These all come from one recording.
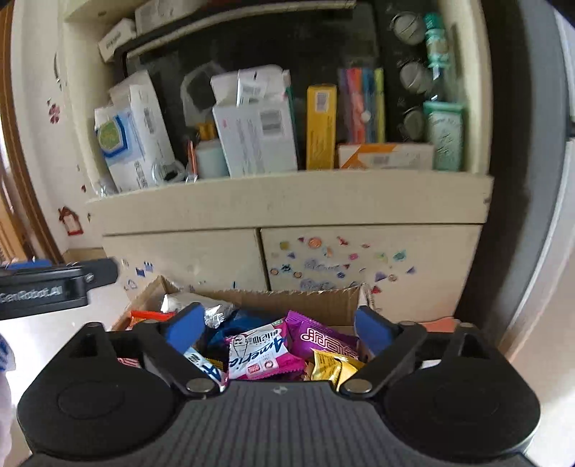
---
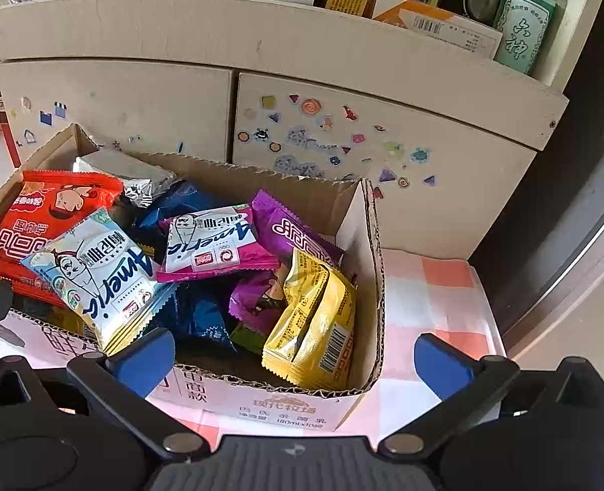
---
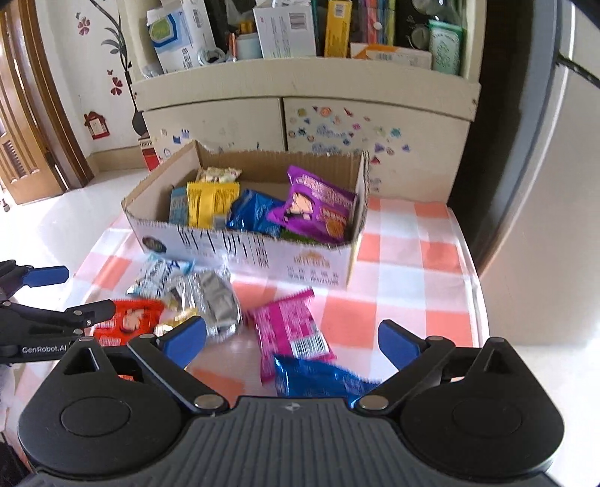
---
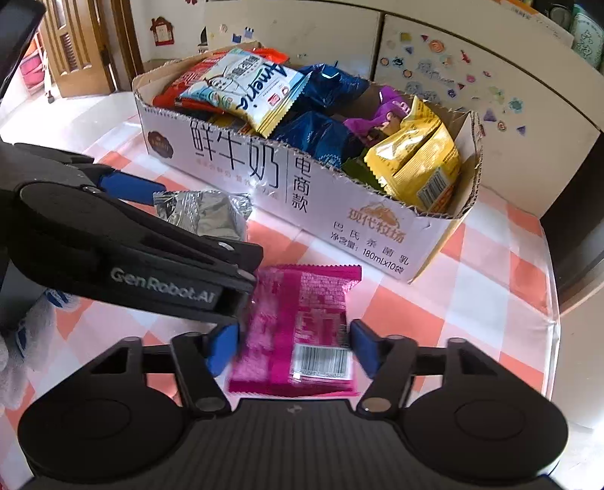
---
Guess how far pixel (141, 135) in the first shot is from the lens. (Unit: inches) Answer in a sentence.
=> Measured from the camera, pixel (141, 135) in the first shot is 11.0 in away.
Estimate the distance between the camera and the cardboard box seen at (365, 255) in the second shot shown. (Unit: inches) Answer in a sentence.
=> The distance between the camera and the cardboard box seen at (365, 255) in the second shot shown comes out to 10.3 in.
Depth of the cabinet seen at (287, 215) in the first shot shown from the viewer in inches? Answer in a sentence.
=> As far as I can tell, the cabinet seen at (287, 215) in the first shot shown is 11.1 in from the camera.
